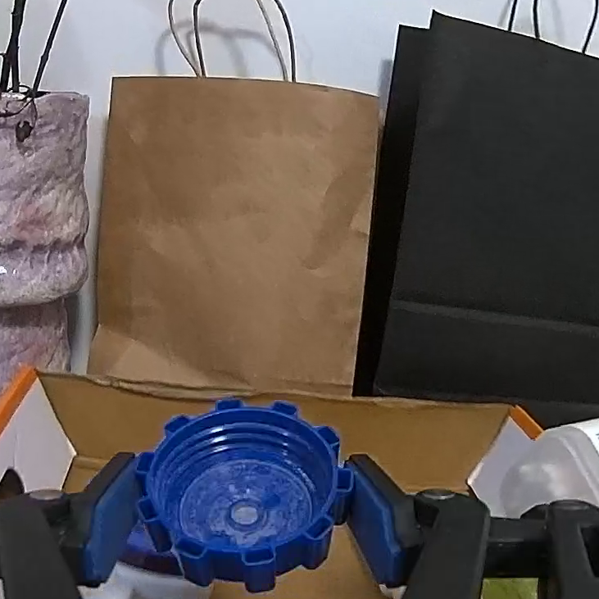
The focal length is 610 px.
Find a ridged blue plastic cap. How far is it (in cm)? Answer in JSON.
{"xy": [246, 489], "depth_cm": 14.8}
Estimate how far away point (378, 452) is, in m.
0.396
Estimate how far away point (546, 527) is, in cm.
9.2
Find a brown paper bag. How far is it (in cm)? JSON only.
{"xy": [237, 186], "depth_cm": 42.9}
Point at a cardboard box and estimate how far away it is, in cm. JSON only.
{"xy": [54, 427], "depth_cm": 36.9}
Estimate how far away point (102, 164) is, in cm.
46.6
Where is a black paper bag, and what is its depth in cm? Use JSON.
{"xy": [546, 220], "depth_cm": 38.7}
